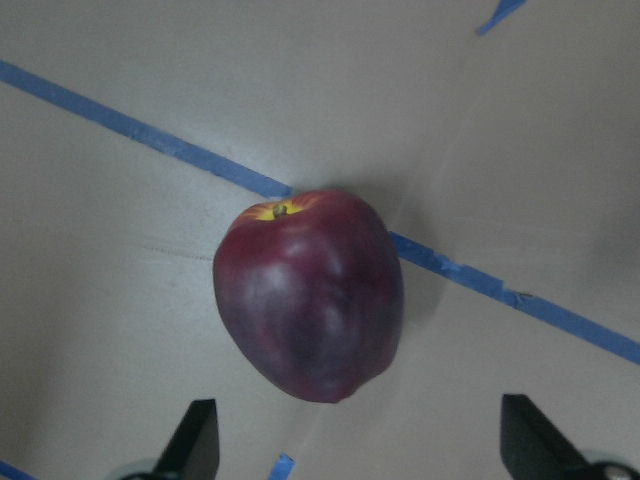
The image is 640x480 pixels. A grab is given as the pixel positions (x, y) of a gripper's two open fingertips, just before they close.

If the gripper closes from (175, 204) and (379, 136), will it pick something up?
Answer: No

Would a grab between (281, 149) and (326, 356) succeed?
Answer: No

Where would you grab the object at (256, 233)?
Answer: [[216, 312], [425, 269]]

